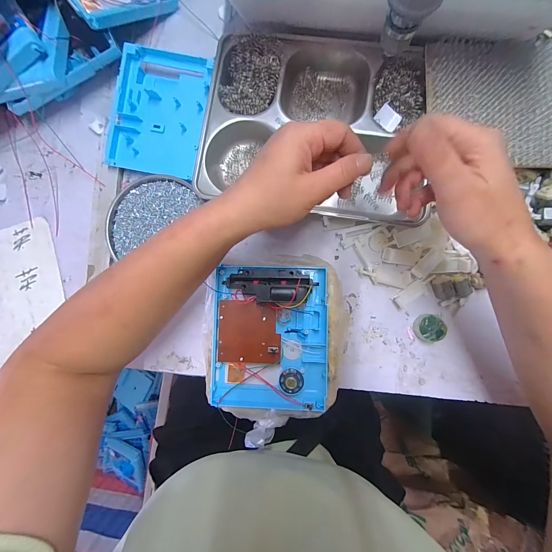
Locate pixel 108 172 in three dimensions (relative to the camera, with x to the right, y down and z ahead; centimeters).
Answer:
(-23.4, -14.4, 37.5)

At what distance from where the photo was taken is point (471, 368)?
0.33m

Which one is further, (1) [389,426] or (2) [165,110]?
(1) [389,426]

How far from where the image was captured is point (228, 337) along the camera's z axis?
1.026 feet

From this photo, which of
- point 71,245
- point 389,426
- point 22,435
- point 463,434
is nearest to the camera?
point 22,435

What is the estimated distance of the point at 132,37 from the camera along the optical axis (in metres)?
0.39

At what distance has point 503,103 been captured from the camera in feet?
1.01

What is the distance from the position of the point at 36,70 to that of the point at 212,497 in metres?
0.51

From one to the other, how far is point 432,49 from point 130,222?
423 mm

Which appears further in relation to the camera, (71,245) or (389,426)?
(389,426)

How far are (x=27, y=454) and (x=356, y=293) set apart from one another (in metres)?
0.34

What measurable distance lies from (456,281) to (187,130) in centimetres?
39.6

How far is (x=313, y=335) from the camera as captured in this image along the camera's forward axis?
31.8cm

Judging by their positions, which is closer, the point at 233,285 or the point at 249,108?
the point at 233,285

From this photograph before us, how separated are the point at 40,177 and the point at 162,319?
0.32m

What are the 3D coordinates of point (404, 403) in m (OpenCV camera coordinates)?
(0.450, 0.447, 0.940)

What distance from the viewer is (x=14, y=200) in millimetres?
385

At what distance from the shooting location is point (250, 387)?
322 mm

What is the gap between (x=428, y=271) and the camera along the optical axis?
1.087 ft

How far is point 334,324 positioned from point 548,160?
305 mm

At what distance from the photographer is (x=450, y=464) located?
0.82m

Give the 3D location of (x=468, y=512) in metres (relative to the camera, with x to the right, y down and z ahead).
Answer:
(0.402, 0.494, 0.562)

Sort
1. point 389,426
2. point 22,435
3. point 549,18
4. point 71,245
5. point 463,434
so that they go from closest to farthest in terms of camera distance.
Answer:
1. point 22,435
2. point 549,18
3. point 71,245
4. point 463,434
5. point 389,426
